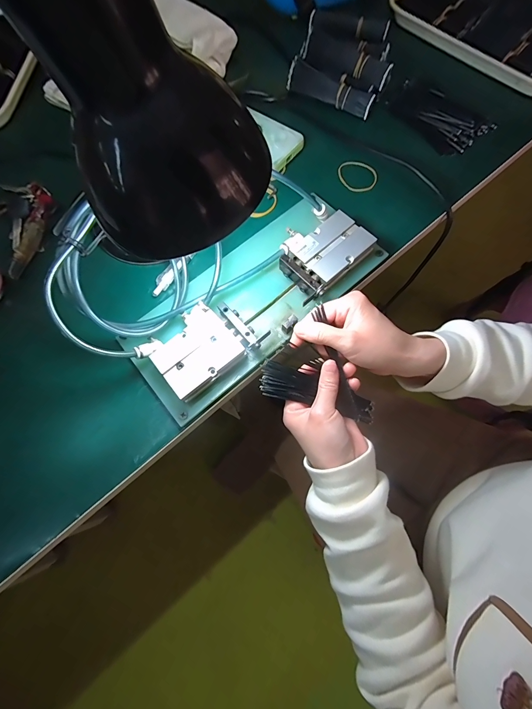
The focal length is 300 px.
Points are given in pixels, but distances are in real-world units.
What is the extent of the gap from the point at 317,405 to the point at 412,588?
0.176m

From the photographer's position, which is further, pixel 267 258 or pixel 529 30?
pixel 529 30

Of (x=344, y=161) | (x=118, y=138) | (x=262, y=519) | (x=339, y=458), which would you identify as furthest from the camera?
(x=262, y=519)

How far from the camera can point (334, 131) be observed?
1.328ft

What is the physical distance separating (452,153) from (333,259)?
9.09 inches

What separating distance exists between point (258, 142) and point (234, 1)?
547 mm

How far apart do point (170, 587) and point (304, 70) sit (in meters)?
1.132

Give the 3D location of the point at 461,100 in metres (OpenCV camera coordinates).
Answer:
(0.303, -0.395, 0.470)

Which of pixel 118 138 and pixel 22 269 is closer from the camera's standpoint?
pixel 118 138

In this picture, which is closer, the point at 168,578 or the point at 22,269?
the point at 22,269

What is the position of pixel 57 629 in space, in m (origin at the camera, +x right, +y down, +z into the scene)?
(-0.708, 0.933, 1.026)

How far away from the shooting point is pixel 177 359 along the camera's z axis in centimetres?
28.4

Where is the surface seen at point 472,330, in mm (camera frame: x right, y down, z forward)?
(197, -23, 289)

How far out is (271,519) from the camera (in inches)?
36.98

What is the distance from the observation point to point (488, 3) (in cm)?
43.0

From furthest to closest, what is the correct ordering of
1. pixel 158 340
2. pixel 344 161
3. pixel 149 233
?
1. pixel 344 161
2. pixel 158 340
3. pixel 149 233

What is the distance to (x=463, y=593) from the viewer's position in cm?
25.8

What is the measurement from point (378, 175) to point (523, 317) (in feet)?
1.703

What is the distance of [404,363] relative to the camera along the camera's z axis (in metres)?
0.271

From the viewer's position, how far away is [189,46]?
1.332 feet

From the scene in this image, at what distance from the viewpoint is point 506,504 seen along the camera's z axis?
287 mm

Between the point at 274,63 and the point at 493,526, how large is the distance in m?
0.656

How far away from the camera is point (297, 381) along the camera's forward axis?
30.1cm
